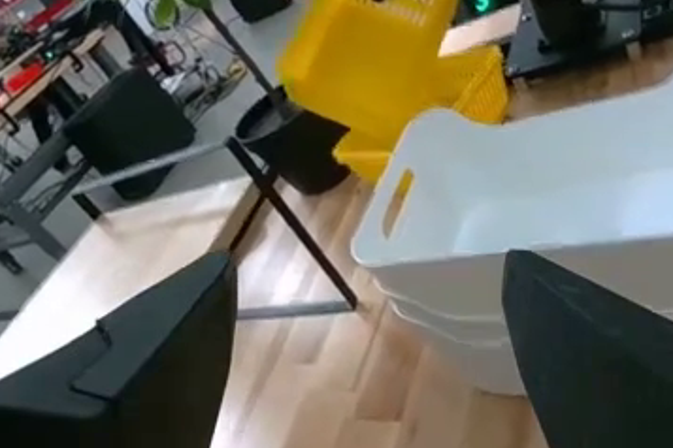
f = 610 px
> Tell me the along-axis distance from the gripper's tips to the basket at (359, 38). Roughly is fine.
17 in
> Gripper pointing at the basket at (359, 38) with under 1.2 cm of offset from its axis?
no
